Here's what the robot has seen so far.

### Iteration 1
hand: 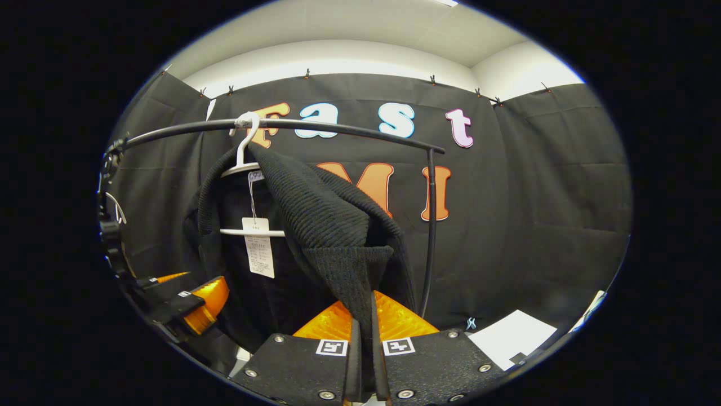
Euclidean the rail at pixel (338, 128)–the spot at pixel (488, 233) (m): 1.149
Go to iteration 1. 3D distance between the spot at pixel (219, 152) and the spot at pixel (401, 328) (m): 1.278

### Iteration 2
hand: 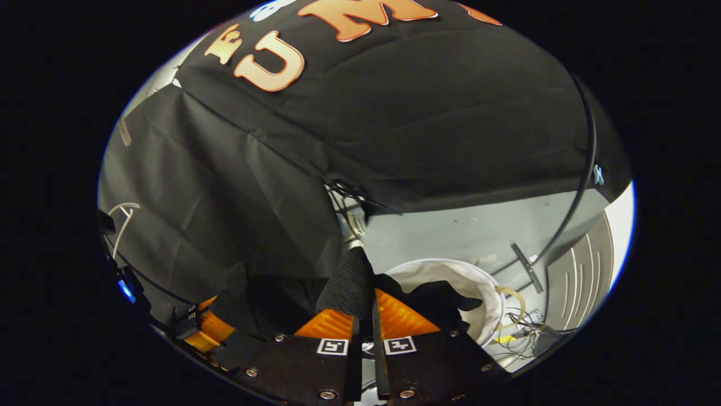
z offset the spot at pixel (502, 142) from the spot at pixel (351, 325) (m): 0.449
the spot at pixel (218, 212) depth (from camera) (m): 0.682
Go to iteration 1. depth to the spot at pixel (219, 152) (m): 0.827

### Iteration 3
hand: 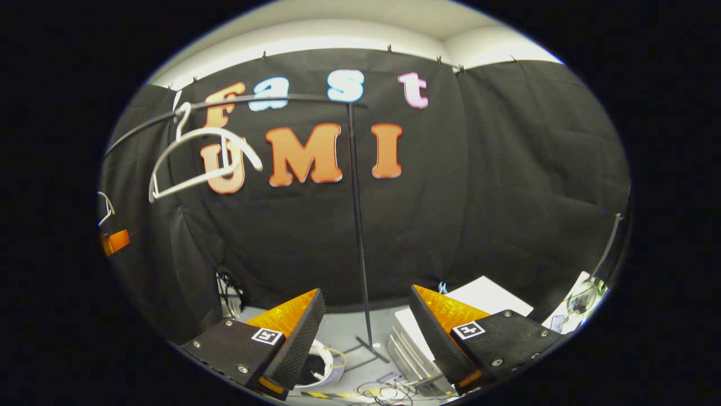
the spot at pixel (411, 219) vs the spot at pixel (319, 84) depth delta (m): 0.311
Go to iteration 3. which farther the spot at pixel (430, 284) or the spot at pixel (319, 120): spot at pixel (430, 284)
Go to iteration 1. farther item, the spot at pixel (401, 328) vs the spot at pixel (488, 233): spot at pixel (488, 233)
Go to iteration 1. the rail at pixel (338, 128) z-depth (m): 0.298
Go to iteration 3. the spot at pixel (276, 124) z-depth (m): 0.779
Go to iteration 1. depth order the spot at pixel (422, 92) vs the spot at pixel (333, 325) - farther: spot at pixel (422, 92)
